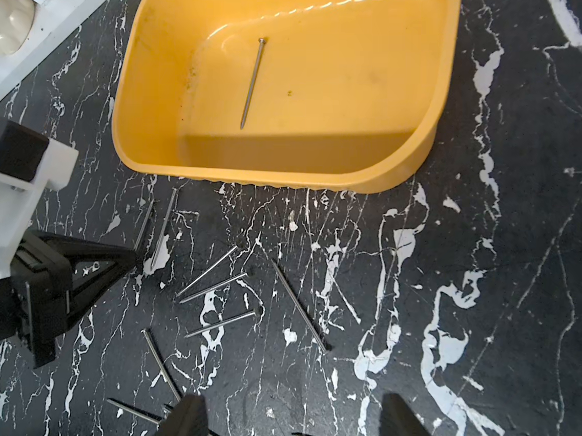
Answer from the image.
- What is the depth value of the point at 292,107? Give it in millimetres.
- About 276 millimetres
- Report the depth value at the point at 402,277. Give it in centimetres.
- About 22.0 centimetres
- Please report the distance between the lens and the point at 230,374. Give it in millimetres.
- About 265 millimetres
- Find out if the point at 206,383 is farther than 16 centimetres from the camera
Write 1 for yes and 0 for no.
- 1
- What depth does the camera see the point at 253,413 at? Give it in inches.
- About 9.9 inches
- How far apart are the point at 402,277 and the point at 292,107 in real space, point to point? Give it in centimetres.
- About 14.8 centimetres
